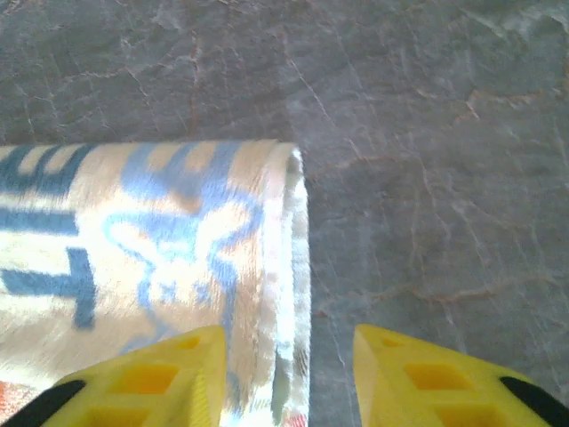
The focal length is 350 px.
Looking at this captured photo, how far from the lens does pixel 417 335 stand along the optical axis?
0.427 feet

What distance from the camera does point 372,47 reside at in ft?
0.425

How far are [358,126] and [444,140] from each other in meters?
0.031

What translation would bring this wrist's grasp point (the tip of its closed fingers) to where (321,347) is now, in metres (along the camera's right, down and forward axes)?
(0.013, 0.019, 0.044)

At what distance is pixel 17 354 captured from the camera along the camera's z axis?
0.134 m

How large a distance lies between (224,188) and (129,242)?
42 mm

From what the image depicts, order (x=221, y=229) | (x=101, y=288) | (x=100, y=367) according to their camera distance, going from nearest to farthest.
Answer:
1. (x=100, y=367)
2. (x=221, y=229)
3. (x=101, y=288)

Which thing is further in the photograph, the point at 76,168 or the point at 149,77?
the point at 149,77

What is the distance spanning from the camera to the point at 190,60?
0.144 metres

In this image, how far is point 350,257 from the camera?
134 mm

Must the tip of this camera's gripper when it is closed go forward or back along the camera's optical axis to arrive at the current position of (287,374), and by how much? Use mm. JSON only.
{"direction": "forward", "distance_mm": 27}

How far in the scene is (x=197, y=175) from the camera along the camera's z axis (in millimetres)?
112

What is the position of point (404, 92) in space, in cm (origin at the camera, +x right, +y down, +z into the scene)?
(4.3, -4.4, 12.8)

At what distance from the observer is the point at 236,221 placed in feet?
0.351

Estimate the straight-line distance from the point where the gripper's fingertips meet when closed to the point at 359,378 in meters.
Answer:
0.020

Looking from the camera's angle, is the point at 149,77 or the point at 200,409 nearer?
the point at 200,409

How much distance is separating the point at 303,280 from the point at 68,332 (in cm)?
9.3

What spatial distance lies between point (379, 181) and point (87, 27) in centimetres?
14.4

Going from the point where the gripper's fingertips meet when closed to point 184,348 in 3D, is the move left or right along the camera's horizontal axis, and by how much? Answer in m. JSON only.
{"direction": "left", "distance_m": 0.024}

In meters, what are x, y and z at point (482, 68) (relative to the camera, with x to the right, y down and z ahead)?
(0.069, -0.050, 0.122)

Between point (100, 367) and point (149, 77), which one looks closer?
point (100, 367)

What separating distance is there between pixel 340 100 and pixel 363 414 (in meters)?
0.104

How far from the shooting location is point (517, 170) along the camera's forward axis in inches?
4.78

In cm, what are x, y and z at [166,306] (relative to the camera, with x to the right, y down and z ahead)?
(-4.3, 3.4, 12.2)

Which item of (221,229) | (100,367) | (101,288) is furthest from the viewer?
(101,288)

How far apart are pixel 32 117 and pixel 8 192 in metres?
0.053

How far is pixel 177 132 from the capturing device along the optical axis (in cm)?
14.6
